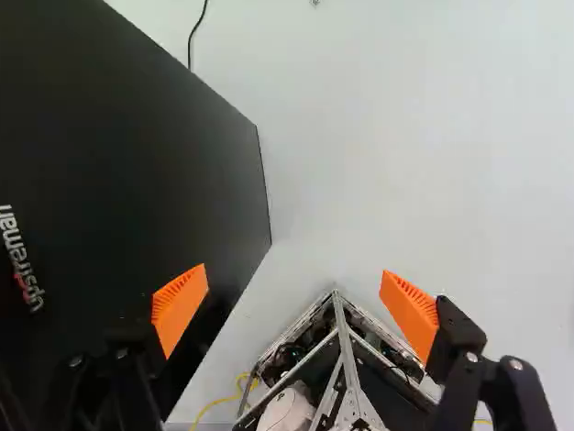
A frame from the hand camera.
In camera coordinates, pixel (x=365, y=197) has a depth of 82.8 cm.
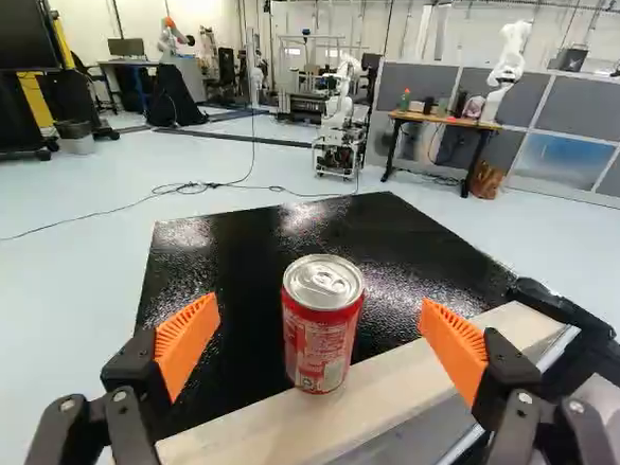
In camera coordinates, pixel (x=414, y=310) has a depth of 28.6 cm.
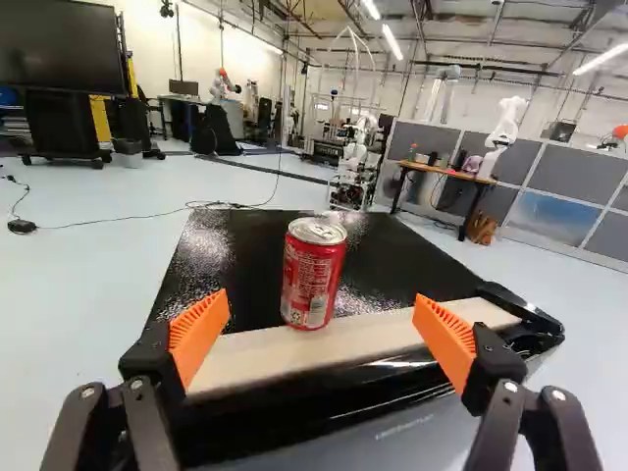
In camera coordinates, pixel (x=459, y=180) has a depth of 317.2 cm.
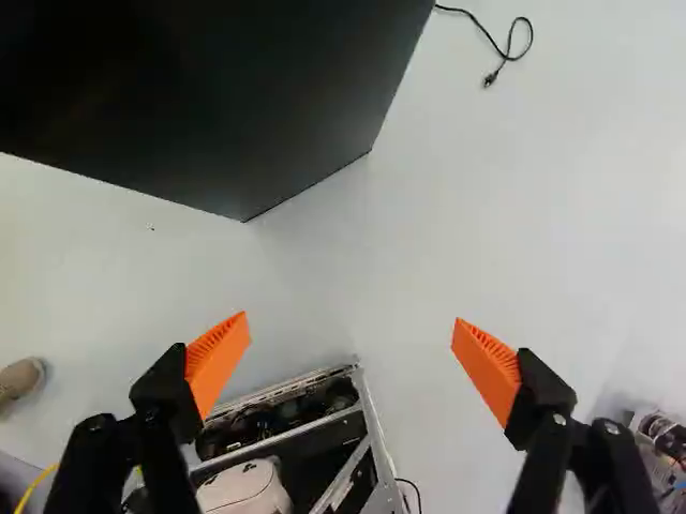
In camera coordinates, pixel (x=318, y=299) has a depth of 82.3 cm.
